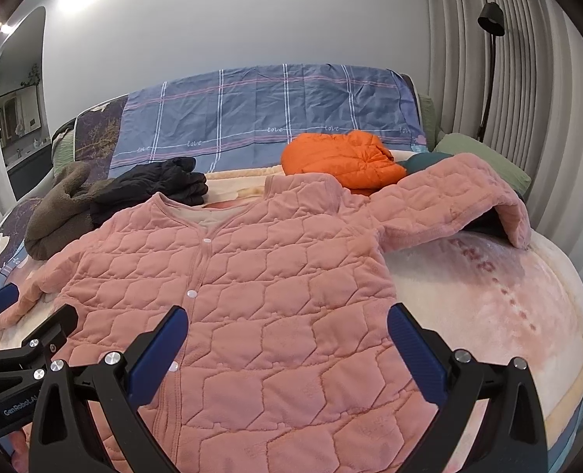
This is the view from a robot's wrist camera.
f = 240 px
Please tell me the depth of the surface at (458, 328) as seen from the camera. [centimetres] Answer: I'd estimate 19.6 cm.
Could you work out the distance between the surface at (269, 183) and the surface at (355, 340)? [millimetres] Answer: About 304 mm, straight-line.
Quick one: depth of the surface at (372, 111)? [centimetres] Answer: I'd say 100.0 cm.
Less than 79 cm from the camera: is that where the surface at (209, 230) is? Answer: Yes.
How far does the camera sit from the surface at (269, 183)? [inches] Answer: Somewhere near 16.3 in.
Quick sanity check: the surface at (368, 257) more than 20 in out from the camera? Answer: No.
